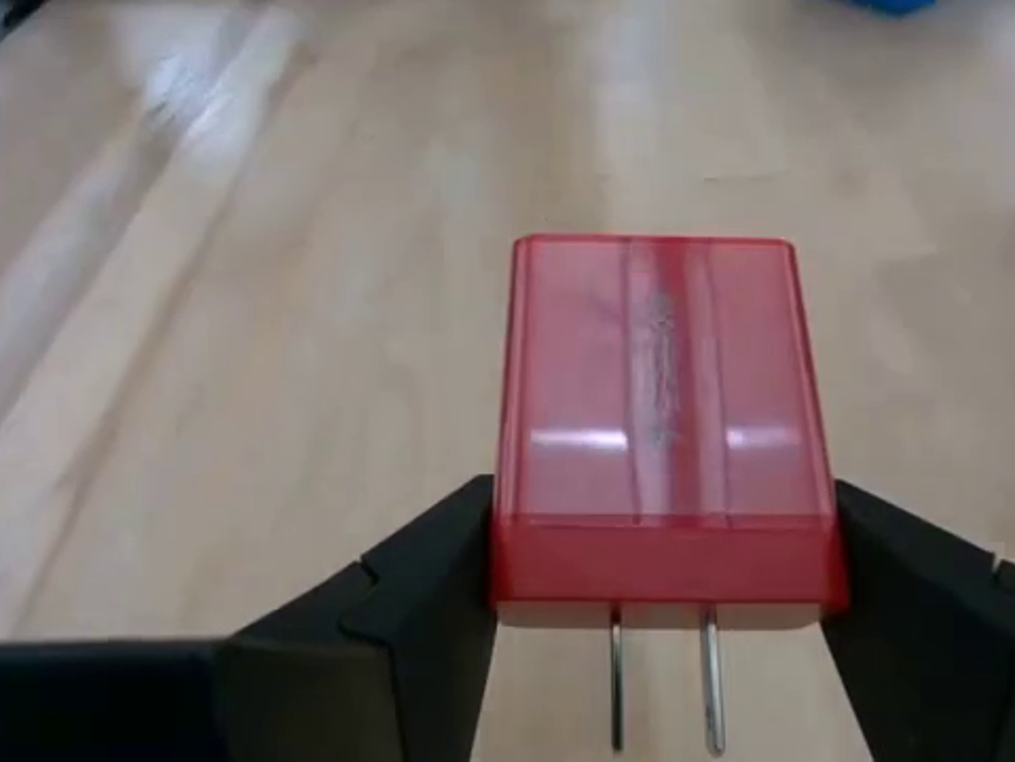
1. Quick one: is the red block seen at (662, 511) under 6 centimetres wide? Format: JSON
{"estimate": true}
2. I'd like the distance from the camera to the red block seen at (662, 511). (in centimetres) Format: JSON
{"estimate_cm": 9}
